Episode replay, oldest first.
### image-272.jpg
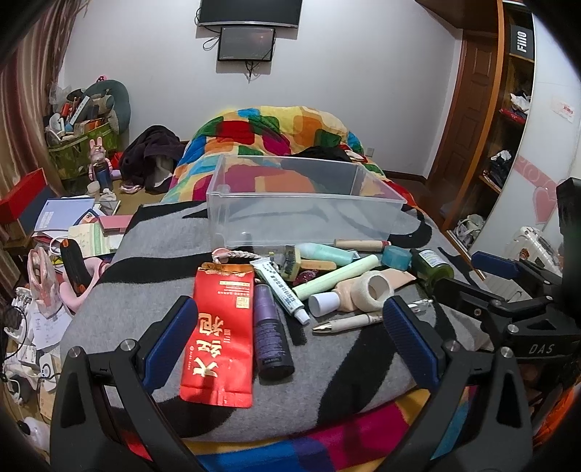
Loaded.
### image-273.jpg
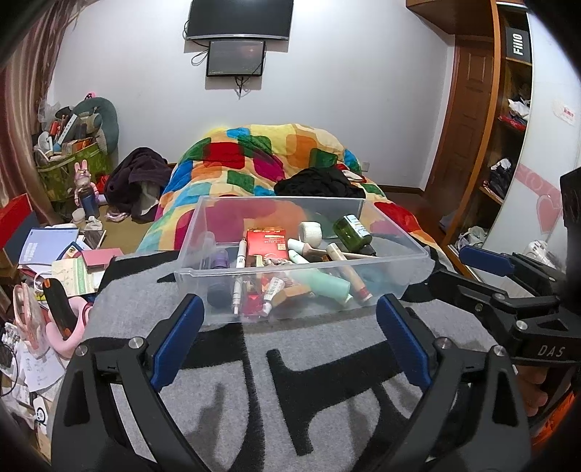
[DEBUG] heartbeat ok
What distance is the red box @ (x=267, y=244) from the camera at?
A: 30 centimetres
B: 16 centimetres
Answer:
A
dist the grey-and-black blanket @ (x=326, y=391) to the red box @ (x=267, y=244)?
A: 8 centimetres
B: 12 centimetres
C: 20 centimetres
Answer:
C
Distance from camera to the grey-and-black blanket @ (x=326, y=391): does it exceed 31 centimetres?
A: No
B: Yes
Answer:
A
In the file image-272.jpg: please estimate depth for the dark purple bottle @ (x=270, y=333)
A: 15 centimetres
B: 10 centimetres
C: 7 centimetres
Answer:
A
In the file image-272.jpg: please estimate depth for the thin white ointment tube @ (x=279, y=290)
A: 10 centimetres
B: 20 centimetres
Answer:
B
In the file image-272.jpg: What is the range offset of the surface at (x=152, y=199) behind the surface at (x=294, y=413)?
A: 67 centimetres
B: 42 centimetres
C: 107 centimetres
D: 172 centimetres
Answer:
A
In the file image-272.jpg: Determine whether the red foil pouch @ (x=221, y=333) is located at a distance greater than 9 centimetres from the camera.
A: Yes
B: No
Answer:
A
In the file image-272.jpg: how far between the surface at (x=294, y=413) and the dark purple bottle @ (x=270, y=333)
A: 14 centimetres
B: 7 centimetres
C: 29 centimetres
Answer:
B
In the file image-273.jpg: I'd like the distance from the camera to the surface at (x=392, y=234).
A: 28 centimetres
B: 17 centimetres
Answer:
A
